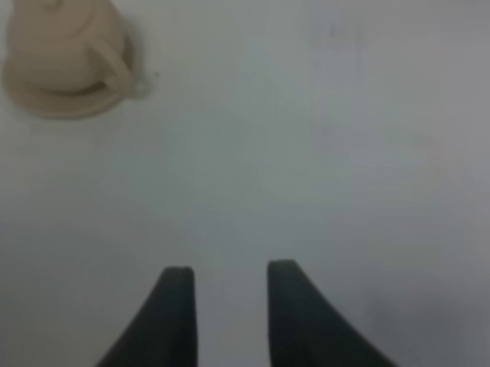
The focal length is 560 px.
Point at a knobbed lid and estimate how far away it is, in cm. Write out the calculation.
Location: (52, 14)
Endpoints: (14, 13), (93, 15)
Apparent size = √((93 - 14)² + (15 - 13)²) = 79 px
Real size ≈ 5.6 cm
Depth = focal length · real size / apparent size = 560 · 5.6 / 79 = 39.7 cm
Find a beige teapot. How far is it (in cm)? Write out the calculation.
Location: (66, 70)
Endpoints: (9, 50), (124, 52)
Apparent size = √((124 - 9)² + (52 - 50)²) = 115 px
Real size ≈ 8.4 cm
Depth = focal length · real size / apparent size = 560 · 8.4 / 115 = 40.9 cm
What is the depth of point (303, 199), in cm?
40.1
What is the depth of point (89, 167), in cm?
42.5
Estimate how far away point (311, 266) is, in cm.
37.4
